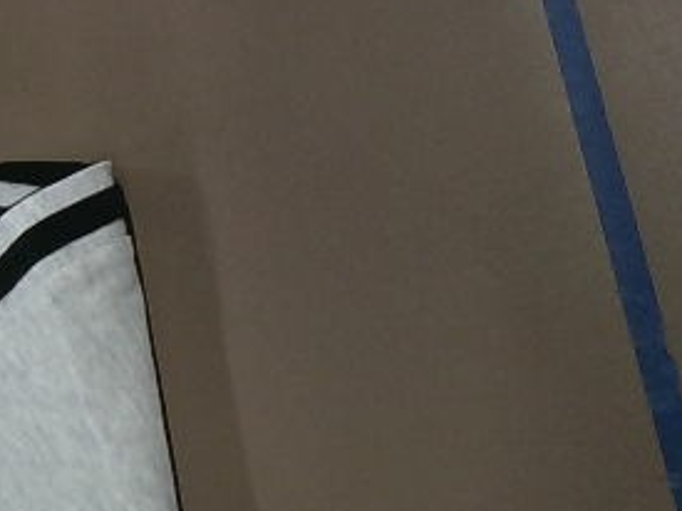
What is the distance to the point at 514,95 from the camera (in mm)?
366

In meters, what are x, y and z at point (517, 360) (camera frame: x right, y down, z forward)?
(0.053, 0.031, 0.347)

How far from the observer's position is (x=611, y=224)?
0.35m

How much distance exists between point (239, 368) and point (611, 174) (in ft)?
0.44

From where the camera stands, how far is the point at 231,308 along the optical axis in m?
0.38

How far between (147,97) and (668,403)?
20.9 cm

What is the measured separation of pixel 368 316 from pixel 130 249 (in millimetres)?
86

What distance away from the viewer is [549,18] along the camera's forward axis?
368 mm

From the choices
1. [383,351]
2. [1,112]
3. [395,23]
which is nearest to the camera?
[383,351]

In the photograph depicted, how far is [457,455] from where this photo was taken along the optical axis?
0.35 metres

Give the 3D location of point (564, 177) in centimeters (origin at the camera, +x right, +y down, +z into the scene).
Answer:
(6.9, -2.4, 35.5)

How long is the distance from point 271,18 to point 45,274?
0.12 meters

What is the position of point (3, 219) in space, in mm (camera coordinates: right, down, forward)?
(-112, -12, 378)

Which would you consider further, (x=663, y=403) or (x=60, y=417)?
(x=60, y=417)

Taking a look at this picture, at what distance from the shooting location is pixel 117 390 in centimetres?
36.4

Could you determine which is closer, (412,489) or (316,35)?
(412,489)

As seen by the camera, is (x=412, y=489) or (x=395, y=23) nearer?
(x=412, y=489)

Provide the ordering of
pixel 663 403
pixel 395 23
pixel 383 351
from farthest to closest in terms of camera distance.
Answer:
pixel 395 23 → pixel 383 351 → pixel 663 403

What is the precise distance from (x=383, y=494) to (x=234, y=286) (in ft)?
0.28

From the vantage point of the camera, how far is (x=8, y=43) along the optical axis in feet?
1.45

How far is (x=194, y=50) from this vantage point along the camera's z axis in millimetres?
411

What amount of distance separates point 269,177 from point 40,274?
0.08 meters

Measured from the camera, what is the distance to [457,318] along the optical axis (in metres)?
0.36
